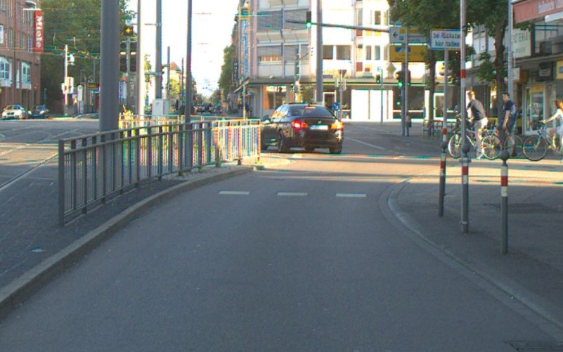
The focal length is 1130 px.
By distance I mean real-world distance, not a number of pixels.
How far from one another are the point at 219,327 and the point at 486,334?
183 cm

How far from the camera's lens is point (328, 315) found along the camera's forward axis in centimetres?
842

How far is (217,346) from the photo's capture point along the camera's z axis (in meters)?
7.44

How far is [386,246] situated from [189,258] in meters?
2.38

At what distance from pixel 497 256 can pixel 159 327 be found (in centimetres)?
467

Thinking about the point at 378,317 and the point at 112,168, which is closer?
the point at 378,317

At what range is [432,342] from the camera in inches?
297

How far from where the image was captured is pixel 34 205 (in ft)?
51.4

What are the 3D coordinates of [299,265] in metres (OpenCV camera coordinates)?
(0.17, 0.82, 11.09)

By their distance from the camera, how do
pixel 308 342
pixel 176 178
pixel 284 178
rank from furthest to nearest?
pixel 284 178 → pixel 176 178 → pixel 308 342

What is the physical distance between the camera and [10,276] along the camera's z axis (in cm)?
932

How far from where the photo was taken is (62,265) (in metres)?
10.3

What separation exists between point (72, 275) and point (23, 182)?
10.3 meters

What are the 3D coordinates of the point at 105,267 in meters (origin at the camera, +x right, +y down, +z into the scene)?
(-1.67, 0.83, 10.82)

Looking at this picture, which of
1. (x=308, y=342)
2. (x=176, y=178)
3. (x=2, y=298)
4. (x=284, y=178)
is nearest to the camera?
(x=308, y=342)

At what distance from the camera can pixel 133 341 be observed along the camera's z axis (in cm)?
749

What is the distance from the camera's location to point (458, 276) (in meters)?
10.3

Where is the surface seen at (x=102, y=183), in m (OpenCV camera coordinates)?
(-2.43, 0.10, 15.44)

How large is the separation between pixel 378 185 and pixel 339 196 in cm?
223

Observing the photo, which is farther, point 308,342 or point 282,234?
point 282,234

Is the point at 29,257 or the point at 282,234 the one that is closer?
the point at 29,257

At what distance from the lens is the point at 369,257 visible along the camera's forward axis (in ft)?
38.1

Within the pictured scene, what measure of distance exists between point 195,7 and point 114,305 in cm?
1435
